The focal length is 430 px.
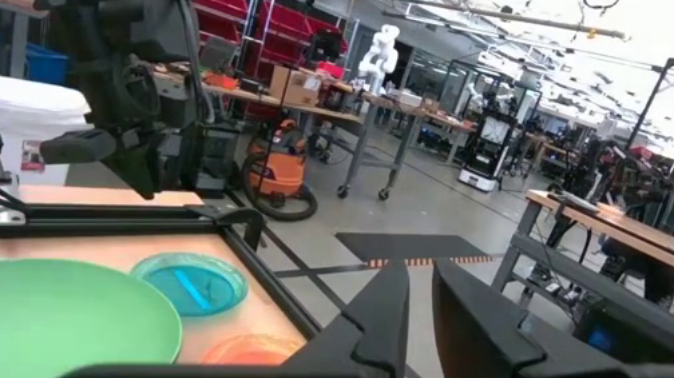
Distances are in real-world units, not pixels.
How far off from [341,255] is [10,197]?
7.845 feet

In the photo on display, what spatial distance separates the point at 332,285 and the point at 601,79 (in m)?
4.503

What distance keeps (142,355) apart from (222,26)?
14.278 feet

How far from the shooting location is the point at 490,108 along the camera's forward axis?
5619mm

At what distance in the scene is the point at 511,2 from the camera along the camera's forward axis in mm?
5282

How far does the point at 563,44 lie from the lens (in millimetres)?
5129

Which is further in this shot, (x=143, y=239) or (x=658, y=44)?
(x=658, y=44)

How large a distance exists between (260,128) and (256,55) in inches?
67.31

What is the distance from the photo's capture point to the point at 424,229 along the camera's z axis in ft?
12.990

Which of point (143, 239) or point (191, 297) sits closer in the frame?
point (191, 297)

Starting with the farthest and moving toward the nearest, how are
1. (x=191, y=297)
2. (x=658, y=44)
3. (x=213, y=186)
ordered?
(x=658, y=44) → (x=213, y=186) → (x=191, y=297)

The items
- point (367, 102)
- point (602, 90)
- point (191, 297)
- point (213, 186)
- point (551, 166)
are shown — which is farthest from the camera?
point (551, 166)

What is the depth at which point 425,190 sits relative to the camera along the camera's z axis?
522.0cm

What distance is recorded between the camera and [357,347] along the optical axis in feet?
0.202

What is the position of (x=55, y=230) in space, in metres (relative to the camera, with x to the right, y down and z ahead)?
(-0.399, 0.060, 0.649)

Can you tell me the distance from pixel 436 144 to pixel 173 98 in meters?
6.641

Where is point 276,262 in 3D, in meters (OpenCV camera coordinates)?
(-0.355, 0.438, 2.600)

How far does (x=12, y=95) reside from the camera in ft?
6.687

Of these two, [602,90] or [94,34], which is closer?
[94,34]

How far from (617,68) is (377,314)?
603.4cm

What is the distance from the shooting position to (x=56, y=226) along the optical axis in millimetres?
649

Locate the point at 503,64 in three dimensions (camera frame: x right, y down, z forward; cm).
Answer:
(220.5, -164.4, 559.3)

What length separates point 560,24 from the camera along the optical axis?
4.968m
